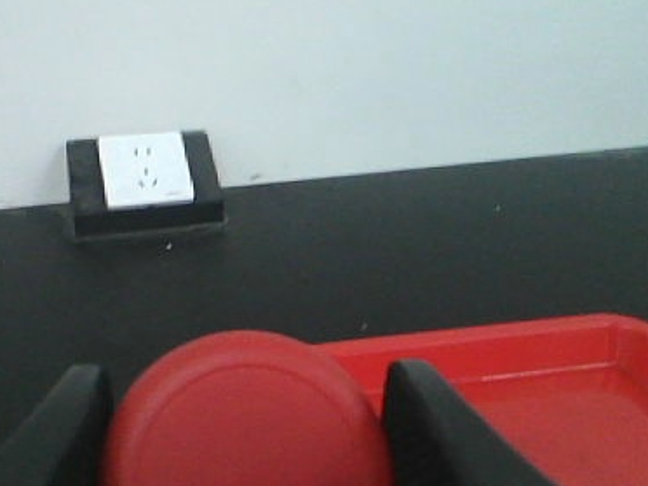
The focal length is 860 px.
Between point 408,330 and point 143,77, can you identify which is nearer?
point 408,330

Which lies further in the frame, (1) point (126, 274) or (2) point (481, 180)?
(2) point (481, 180)

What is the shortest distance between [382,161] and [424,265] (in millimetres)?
233

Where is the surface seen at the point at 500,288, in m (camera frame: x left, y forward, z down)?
(-0.151, 0.759, 0.039)

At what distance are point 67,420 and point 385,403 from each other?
0.134 feet

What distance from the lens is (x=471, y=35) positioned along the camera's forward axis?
3.145 feet

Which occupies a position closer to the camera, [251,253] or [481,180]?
[251,253]

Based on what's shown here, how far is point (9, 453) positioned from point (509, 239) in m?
0.786

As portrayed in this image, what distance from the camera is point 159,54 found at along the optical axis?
853 millimetres

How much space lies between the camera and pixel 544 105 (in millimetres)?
1032

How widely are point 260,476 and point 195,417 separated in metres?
0.012

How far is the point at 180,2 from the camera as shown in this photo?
2.740ft

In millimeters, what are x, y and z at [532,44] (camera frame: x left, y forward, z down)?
(-234, 989, -225)

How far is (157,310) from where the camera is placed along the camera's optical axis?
0.698m

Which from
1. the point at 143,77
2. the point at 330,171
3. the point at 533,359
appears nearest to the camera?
the point at 533,359

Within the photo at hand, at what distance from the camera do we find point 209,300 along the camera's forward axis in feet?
2.359

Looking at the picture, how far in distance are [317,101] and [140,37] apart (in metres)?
0.207

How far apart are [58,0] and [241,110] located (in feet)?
0.718

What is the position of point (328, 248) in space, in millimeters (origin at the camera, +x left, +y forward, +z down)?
(-4, 813, 5)

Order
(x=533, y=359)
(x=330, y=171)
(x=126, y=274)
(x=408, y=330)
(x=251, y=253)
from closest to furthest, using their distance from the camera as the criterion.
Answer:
(x=533, y=359), (x=408, y=330), (x=126, y=274), (x=251, y=253), (x=330, y=171)

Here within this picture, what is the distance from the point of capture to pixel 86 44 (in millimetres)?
823

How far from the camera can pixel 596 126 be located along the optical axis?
1.069 metres

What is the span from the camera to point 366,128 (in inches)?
38.11
